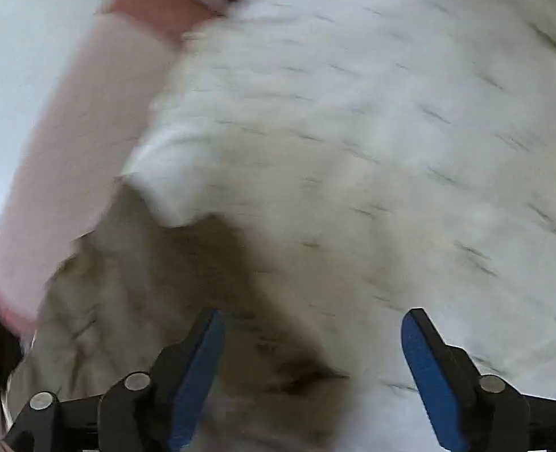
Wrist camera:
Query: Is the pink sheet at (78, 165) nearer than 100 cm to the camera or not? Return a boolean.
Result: true
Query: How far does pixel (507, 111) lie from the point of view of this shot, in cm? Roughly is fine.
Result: 17 cm
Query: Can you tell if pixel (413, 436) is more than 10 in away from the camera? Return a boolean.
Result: false
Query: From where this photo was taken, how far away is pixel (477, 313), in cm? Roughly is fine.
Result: 14 cm
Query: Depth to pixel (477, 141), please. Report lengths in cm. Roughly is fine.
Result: 18 cm
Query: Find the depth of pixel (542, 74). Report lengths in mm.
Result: 151 mm
